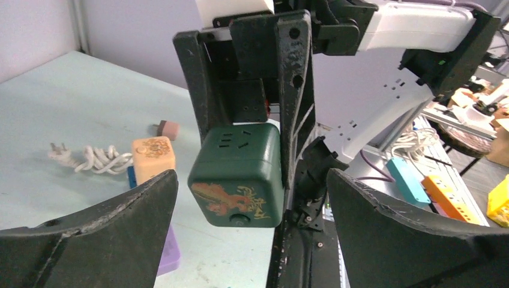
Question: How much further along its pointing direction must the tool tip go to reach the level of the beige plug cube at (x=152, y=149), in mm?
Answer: Approx. 160 millimeters.

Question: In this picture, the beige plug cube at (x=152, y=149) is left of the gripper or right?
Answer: Left.

